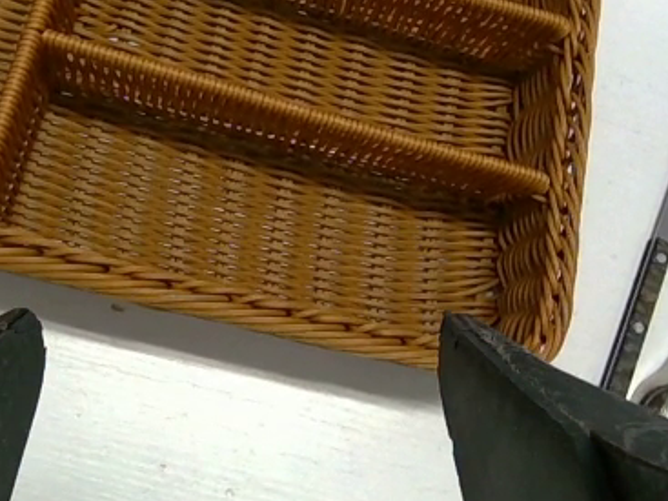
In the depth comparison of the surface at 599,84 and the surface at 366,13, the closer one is the surface at 366,13.
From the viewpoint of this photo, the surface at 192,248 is 0.356 m away.
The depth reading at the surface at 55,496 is 0.319 m.
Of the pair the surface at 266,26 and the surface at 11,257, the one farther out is the surface at 266,26.
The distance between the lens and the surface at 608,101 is 0.458 m.
